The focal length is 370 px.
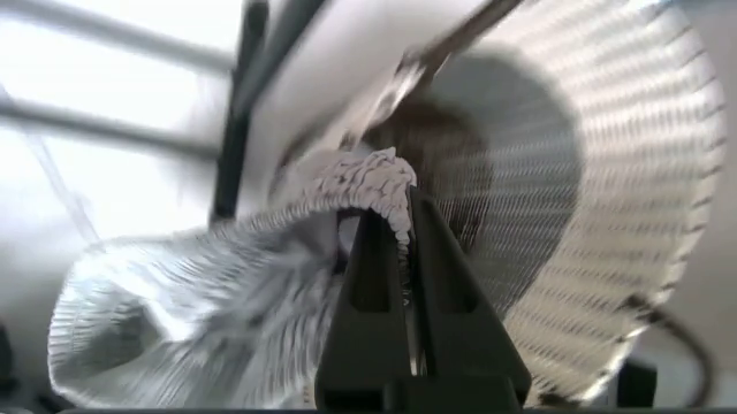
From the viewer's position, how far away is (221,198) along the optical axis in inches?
23.83

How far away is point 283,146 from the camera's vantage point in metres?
0.649

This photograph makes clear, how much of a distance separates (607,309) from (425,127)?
1.219ft

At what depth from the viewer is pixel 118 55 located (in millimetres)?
544

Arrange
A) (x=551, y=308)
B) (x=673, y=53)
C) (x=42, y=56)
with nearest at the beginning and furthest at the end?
(x=673, y=53) < (x=551, y=308) < (x=42, y=56)

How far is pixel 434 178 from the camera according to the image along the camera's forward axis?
70.1 centimetres

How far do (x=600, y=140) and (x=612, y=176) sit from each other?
0.048 meters

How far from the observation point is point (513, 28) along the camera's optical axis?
0.361 metres

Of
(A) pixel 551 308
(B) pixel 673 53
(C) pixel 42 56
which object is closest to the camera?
(B) pixel 673 53

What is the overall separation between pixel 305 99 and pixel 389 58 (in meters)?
0.193

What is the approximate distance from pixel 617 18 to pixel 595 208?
0.773 feet

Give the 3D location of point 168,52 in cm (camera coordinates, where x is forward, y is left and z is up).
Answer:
(57.1, 30.4, 24.1)

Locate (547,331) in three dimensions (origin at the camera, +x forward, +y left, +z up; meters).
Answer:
(0.398, -0.194, -0.132)

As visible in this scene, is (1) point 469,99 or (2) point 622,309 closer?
(2) point 622,309

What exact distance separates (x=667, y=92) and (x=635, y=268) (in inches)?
7.47

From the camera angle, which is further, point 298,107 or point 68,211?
point 298,107

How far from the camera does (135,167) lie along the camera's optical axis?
0.564 m

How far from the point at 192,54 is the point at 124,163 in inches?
7.83

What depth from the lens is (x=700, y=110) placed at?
389 millimetres

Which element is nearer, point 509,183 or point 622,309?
point 622,309

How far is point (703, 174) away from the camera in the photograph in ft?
1.286

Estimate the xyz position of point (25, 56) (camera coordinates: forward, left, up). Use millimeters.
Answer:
(501, 461, 206)

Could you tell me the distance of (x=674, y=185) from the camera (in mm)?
410
